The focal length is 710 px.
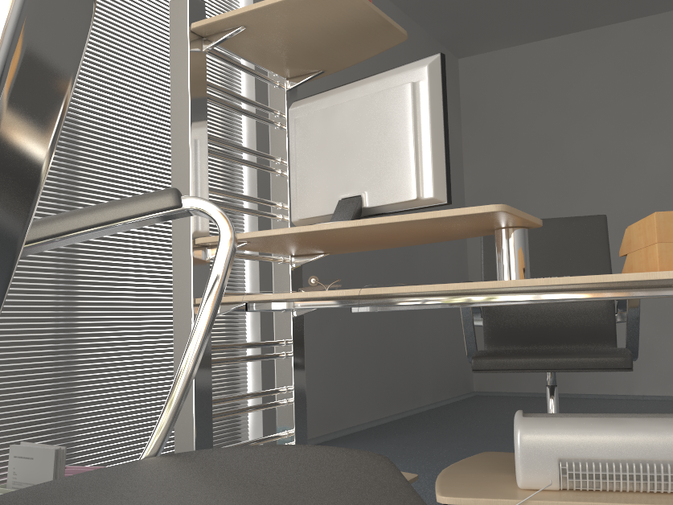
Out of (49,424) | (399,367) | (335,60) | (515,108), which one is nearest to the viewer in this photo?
(335,60)

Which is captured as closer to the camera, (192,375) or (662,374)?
(192,375)

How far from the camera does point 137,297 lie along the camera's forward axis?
116 inches

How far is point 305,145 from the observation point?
199cm

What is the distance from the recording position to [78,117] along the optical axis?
2758 millimetres

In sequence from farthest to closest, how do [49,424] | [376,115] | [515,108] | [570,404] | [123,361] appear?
[515,108] → [570,404] → [123,361] → [49,424] → [376,115]

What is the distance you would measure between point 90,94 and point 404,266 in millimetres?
2822

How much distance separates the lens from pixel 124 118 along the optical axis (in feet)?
9.73

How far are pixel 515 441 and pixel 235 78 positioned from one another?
2.64m

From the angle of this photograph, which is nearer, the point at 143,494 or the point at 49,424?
the point at 143,494

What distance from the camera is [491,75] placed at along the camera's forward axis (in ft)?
20.7

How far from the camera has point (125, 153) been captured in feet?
9.72

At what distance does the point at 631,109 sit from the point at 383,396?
3.07 meters

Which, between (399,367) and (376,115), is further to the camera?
(399,367)

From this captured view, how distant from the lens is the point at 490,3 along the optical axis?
211 inches

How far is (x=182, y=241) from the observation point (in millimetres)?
1906

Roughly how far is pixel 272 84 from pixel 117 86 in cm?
93

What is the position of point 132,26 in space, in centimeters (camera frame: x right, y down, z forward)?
(-87, -97, 305)

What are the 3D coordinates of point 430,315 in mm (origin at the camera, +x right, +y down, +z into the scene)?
(720, 484, 5467)

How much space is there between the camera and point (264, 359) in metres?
2.17

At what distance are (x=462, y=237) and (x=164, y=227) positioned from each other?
162 centimetres

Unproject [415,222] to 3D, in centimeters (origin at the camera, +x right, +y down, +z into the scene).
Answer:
(18, -7, 159)

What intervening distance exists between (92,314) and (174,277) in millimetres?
986
